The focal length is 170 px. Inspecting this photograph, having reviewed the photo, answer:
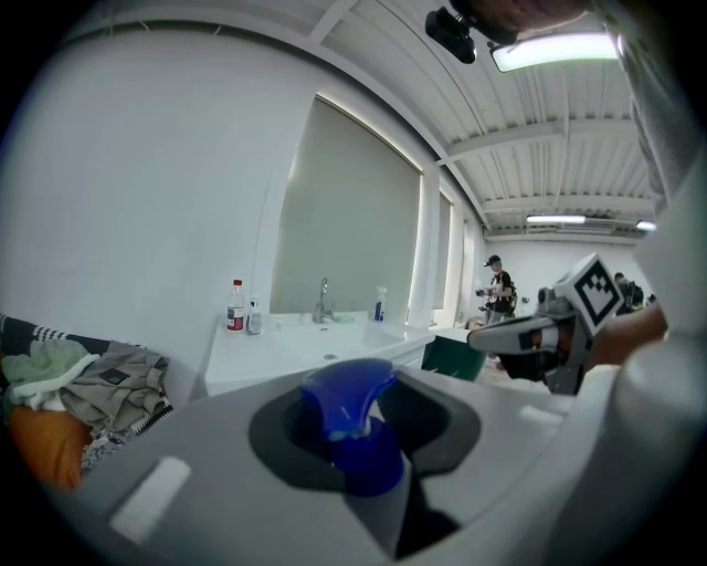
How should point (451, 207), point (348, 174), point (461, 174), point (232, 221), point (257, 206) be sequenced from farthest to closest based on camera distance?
point (451, 207) > point (461, 174) > point (348, 174) > point (257, 206) > point (232, 221)

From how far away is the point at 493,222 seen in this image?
3.346 metres

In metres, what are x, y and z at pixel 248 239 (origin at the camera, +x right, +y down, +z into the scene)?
(-0.527, -0.210, 0.713)

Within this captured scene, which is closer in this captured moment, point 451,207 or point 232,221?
point 232,221

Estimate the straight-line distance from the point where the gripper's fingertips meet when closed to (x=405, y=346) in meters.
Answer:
0.672

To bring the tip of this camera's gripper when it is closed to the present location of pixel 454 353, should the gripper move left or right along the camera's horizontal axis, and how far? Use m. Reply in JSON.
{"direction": "right", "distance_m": 0.825}

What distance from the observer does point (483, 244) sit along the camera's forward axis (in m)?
3.609

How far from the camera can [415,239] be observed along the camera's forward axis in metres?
1.895

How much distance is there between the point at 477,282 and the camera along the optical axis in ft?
10.825

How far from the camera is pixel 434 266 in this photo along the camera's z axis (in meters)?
1.908

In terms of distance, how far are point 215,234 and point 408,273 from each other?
5.745ft

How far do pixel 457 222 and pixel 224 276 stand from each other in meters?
3.221

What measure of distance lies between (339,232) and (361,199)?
0.383m

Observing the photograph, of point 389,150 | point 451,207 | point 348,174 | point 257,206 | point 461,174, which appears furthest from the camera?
point 451,207

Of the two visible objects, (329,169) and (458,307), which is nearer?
(329,169)

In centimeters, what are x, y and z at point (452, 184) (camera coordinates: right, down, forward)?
(151.9, -156.6, 220.9)

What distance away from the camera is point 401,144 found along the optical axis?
58.69 inches

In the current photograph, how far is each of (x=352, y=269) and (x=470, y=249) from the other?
2963 mm

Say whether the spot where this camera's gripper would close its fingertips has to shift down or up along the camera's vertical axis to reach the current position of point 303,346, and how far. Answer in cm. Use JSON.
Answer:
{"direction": "down", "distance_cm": 19.2}

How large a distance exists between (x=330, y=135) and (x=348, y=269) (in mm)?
1114

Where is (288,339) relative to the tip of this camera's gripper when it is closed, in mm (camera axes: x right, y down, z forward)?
(-285, 182, 525)

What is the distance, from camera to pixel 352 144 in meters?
1.212

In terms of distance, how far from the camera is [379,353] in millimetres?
585

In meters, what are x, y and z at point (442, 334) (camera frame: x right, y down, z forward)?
(0.752, 0.456, 1.334)

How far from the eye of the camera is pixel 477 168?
194.7 centimetres

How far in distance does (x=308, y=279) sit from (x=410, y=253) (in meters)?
1.232

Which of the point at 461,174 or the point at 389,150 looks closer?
the point at 389,150
